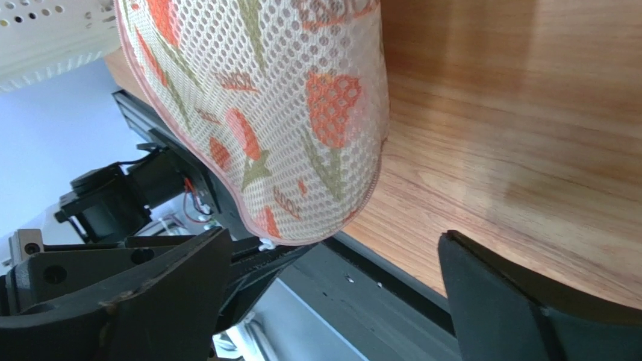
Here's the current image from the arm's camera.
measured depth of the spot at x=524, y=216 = 5.3 inches.
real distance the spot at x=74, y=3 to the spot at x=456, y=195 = 14.3 inches.
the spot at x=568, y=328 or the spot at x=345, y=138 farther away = The spot at x=345, y=138.
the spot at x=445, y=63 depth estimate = 5.1 inches.
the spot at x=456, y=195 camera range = 6.2 inches.
